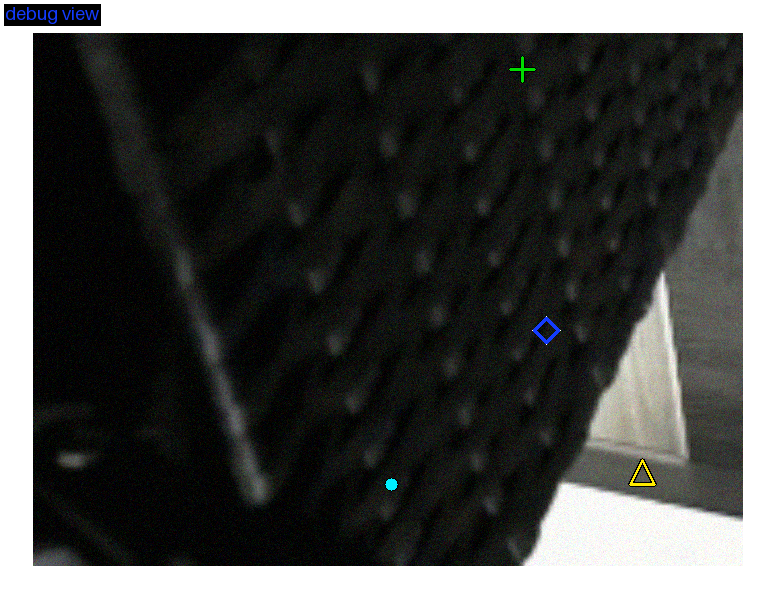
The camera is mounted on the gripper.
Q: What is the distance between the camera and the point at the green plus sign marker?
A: 20.6 cm.
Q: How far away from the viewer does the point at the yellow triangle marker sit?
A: 197.9 cm.
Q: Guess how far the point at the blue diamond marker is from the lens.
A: 22.7 cm.
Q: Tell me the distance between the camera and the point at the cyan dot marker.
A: 18.0 cm.
